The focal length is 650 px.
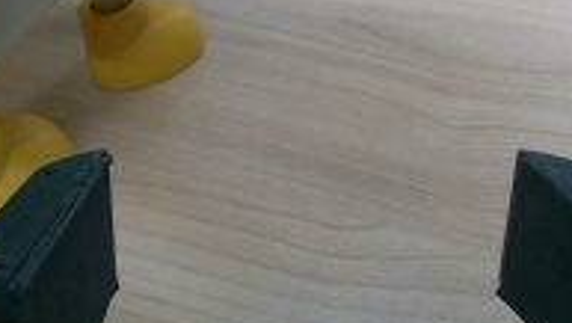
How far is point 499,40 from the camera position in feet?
0.810

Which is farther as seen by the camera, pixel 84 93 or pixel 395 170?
pixel 84 93

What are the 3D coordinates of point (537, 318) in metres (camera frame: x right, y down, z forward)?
(0.036, 0.022, 0.093)

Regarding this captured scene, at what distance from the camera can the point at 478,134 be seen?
8.48 inches

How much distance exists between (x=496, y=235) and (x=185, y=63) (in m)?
0.125

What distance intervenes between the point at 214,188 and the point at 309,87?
0.180 ft

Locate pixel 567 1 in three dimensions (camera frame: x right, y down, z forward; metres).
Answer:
(0.112, -0.064, 0.260)

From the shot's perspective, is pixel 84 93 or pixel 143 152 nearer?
pixel 143 152

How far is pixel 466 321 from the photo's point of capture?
0.173 meters

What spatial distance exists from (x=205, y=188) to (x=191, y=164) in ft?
0.038

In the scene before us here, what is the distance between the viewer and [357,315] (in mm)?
175

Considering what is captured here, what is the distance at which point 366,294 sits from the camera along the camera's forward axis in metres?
0.179

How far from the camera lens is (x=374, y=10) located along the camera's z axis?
0.262 meters

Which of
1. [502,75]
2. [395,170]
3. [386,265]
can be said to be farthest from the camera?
[502,75]

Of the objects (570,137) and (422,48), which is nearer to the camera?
(570,137)

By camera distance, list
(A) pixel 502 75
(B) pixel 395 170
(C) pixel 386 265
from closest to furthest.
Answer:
(C) pixel 386 265
(B) pixel 395 170
(A) pixel 502 75

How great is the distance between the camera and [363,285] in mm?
180

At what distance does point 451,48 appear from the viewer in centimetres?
24.5

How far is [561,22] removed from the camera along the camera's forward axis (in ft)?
0.828

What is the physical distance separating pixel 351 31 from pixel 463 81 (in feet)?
0.160

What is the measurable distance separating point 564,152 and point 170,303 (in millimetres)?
132

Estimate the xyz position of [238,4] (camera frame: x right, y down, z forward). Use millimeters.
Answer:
(-20, -66, 268)

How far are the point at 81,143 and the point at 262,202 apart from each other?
6.9 centimetres
